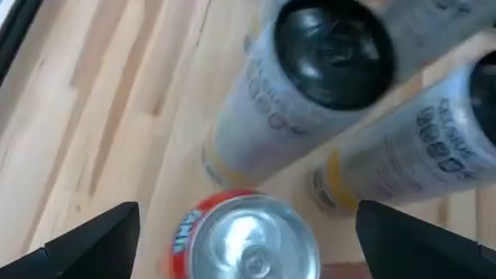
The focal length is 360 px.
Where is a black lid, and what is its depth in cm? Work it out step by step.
Location: (333, 42)
Edges: (287, 3), (380, 96)
Span in pixels = sqrt((380 - 287)**2 + (96 - 3)**2) = 132 px
Physical span ~ 5.2 cm
Depth = focal length * physical span / span in pixels = 360 * 5.2 / 132 = 14.2 cm
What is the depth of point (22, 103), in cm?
40.8
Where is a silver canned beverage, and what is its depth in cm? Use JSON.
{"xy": [482, 130], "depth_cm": 14.6}
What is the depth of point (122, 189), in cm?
40.4
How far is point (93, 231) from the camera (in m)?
0.082
